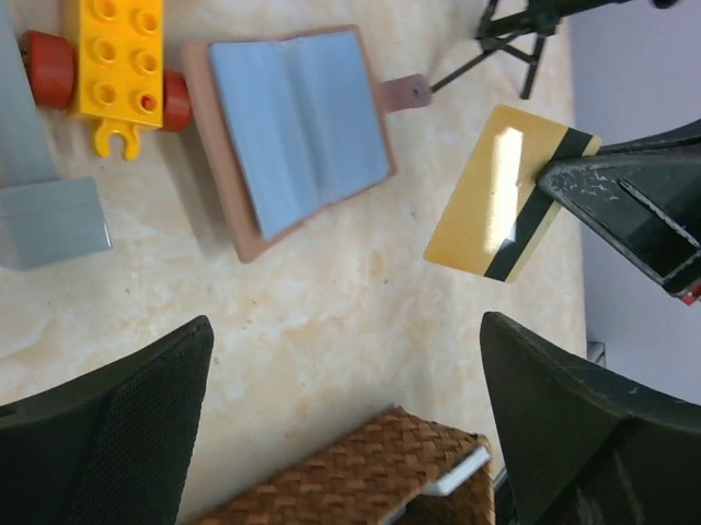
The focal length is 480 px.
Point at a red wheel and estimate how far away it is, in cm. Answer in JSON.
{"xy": [46, 48], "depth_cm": 16.7}
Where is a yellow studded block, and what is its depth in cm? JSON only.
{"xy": [114, 27], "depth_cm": 18.0}
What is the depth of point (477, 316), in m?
0.45
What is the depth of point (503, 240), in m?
0.24
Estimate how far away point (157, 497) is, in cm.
10.2
